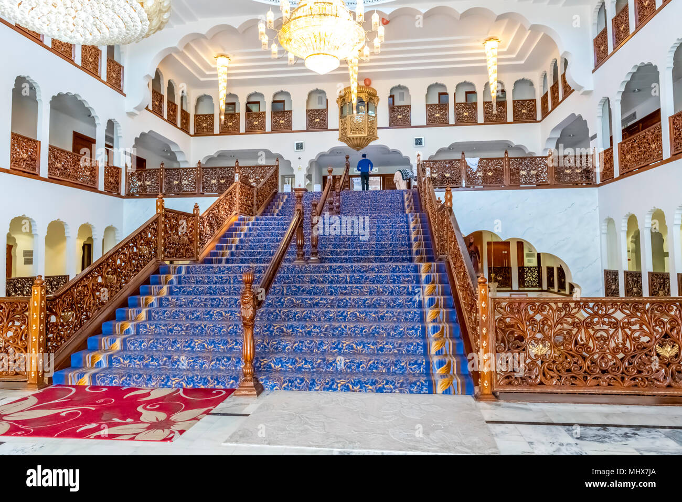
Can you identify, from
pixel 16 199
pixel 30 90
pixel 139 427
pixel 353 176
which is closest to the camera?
pixel 139 427

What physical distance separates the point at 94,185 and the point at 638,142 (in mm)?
11528

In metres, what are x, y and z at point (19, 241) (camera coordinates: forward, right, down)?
(11.11, -8.28, -0.24)

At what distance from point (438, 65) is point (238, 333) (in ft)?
38.9

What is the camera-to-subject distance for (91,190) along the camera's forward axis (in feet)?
32.3

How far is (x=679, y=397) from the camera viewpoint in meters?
3.52

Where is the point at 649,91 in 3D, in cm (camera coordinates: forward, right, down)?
(1011, 724, -374)

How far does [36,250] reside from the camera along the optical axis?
8.45 metres

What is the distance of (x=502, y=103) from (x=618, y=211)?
20.3 ft

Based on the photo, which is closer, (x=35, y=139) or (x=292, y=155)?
(x=35, y=139)

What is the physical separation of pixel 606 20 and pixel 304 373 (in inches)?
396

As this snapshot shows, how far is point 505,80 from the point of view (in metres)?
13.9

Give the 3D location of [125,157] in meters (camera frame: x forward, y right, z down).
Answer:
(11.08, -5.54, -2.41)

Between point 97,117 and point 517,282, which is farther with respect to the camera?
point 517,282

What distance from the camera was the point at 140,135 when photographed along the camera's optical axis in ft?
41.7

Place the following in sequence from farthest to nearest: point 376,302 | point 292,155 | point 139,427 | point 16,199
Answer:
point 292,155
point 16,199
point 376,302
point 139,427

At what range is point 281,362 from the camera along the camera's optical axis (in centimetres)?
433

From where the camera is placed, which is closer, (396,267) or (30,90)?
(396,267)

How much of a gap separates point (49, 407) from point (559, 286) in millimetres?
14381

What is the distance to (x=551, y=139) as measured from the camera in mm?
12852

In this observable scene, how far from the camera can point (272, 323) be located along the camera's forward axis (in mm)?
4934

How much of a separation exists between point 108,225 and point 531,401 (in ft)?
33.5

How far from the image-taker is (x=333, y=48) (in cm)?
641
